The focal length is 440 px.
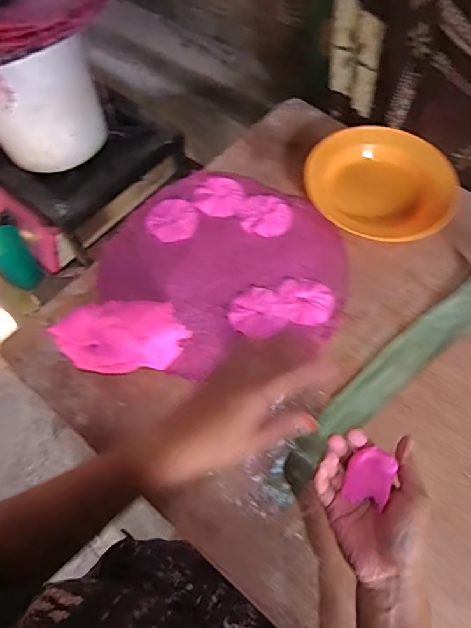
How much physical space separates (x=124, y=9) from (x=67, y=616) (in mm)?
1211

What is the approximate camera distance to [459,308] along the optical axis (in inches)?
23.54

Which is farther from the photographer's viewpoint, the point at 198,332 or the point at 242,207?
the point at 242,207

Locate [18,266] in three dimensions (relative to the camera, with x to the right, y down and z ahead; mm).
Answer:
(-426, -92, 868)

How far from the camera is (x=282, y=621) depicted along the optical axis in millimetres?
455

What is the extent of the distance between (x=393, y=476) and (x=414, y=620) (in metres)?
0.11

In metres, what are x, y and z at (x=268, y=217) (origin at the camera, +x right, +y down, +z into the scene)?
(0.051, -0.146, 0.672)

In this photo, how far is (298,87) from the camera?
37.09 inches

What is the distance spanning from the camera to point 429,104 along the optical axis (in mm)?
662

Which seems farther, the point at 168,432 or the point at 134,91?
the point at 134,91

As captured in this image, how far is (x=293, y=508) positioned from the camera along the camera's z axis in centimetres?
49.8

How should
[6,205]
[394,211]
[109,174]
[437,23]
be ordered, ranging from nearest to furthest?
[437,23] → [394,211] → [109,174] → [6,205]

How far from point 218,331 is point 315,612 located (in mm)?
334

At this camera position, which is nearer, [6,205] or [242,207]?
[242,207]

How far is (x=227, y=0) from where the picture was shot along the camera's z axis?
3.100 ft

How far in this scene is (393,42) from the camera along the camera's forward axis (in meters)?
0.63

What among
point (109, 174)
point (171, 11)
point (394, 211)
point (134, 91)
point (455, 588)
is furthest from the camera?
point (134, 91)

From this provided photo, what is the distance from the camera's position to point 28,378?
22.66 inches

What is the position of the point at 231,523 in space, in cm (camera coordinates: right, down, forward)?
(-0.5, 23.6, 49.7)

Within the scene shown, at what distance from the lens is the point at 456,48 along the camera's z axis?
23.22 inches

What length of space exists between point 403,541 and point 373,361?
0.24 metres

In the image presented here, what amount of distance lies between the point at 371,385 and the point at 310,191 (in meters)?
0.31

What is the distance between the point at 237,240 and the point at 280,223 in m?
0.07
